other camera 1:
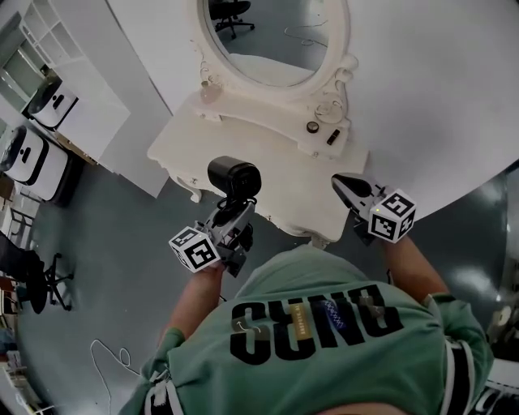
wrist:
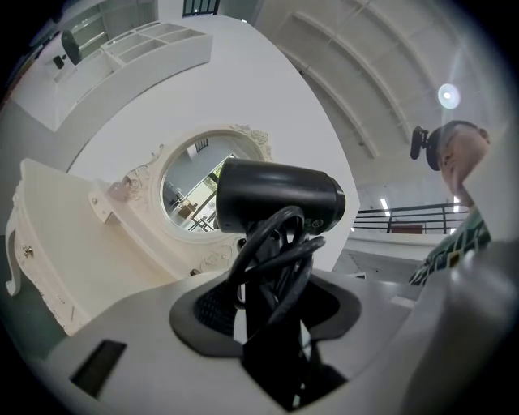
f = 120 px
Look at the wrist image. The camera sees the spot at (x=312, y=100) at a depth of 918 millimetres.
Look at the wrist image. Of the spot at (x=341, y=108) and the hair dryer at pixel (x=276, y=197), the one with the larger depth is the spot at (x=341, y=108).
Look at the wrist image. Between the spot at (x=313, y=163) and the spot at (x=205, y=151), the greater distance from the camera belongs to the spot at (x=313, y=163).
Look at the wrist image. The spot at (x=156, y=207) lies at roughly 451 millimetres from the camera.
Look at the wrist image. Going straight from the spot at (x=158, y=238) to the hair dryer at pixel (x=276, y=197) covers 610 millimetres.
